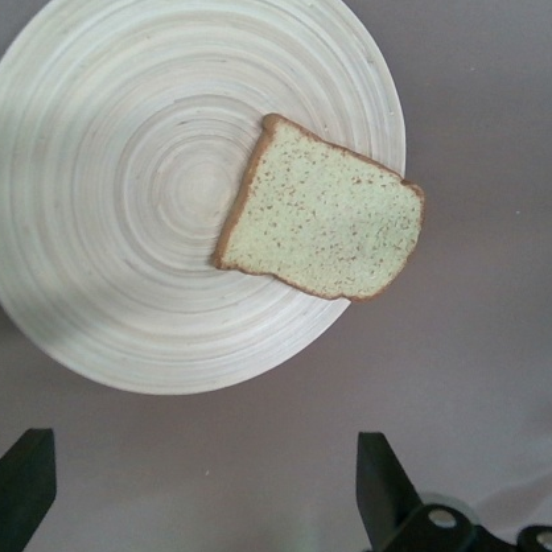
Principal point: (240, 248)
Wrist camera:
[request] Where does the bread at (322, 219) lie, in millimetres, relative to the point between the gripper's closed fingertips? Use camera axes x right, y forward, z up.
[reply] (70, 205, 83)
